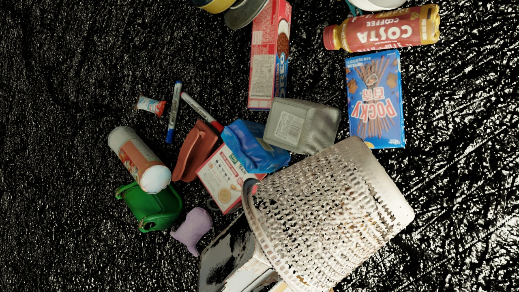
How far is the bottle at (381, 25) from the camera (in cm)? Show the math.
Edge pixels: (322, 39), (439, 23)
Actual size across the view ≈ 19.0 cm
Apparent size = √((439 - 322)² + (39 - 23)²) = 118 px
Focal length ≈ 370 px
Depth = focal length · actual size / apparent size = 370 · 19.0 / 118 = 59.6 cm
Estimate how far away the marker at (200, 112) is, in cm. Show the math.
Edge pixels: (181, 92), (222, 130)
Actual size across the view ≈ 12.4 cm
Apparent size = √((222 - 181)² + (130 - 92)²) = 56 px
Depth = focal length · actual size / apparent size = 370 · 12.4 / 56 = 81.9 cm
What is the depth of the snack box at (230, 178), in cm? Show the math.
Edge pixels: (258, 173), (223, 214)
Actual size across the view ≈ 10.8 cm
Apparent size = √((258 - 223)² + (214 - 173)²) = 54 px
Depth = focal length · actual size / apparent size = 370 · 10.8 / 54 = 74.0 cm
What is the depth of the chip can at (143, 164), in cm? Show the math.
Edge pixels: (111, 131), (164, 189)
Actual size across the view ≈ 17.8 cm
Apparent size = √((164 - 111)² + (189 - 131)²) = 79 px
Depth = focal length · actual size / apparent size = 370 · 17.8 / 79 = 83.4 cm
